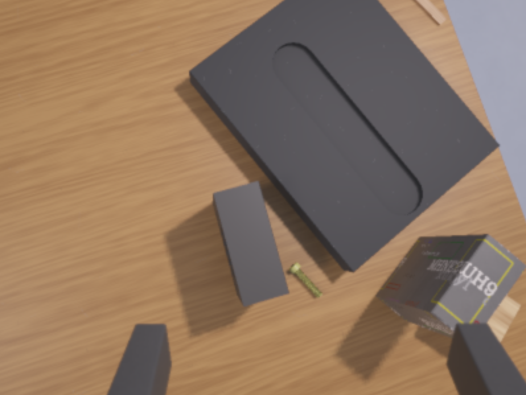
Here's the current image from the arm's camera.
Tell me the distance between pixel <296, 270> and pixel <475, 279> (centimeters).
14cm
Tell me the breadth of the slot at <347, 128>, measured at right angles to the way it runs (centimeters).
4cm
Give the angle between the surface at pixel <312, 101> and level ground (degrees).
0°
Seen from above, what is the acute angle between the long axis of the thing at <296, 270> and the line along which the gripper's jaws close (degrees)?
48°
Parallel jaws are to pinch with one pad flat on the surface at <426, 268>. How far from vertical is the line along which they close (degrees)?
90°
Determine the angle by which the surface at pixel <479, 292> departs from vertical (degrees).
90°
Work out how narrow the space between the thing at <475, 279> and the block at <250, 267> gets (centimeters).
9cm
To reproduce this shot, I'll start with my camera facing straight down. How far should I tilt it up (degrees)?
8°
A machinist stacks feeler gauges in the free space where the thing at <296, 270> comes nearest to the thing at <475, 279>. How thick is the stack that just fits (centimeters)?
5cm
